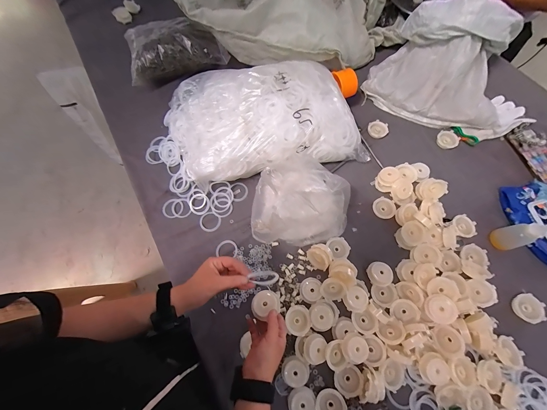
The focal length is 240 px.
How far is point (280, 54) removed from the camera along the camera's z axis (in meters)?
0.646

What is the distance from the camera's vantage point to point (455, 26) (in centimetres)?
60.0

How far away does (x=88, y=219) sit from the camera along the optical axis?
1.456 metres

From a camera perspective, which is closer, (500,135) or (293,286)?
(293,286)

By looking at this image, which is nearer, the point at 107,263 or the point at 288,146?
the point at 288,146

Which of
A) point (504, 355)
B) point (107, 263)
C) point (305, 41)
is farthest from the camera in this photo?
point (107, 263)

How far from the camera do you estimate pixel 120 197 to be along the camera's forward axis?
1454 mm

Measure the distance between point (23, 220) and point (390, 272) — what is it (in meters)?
2.184

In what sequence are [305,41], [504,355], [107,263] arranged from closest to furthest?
[504,355]
[305,41]
[107,263]

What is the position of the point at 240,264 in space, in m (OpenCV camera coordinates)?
(-0.058, 0.105, 0.411)

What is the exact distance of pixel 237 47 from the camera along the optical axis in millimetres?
666

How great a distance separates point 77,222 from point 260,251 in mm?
1482

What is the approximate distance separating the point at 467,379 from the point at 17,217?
236.6cm

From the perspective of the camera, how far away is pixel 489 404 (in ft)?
1.414

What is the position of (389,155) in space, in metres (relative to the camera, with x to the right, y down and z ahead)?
(0.319, -0.138, 0.649)

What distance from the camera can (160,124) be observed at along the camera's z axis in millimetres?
711

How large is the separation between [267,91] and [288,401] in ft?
2.096

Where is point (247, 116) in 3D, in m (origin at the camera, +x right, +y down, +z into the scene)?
(-0.060, -0.201, 0.533)

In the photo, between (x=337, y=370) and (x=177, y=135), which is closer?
(x=337, y=370)

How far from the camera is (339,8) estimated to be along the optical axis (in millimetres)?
715

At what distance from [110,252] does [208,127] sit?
1.174 metres

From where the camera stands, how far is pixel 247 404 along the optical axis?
0.333 metres

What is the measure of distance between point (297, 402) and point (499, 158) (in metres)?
0.771
